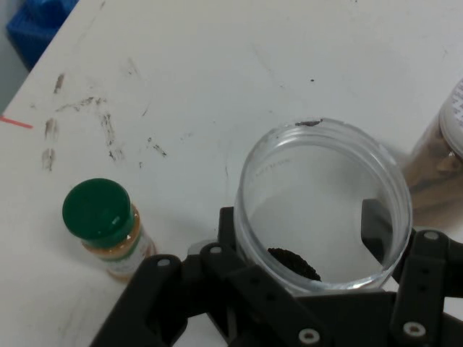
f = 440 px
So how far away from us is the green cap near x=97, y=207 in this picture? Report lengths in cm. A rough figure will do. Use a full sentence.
Measured from the camera, the green cap near x=97, y=207 is 24 cm away.
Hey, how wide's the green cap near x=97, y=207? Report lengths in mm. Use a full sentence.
The span of the green cap near x=97, y=207 from edge to edge is 39 mm.
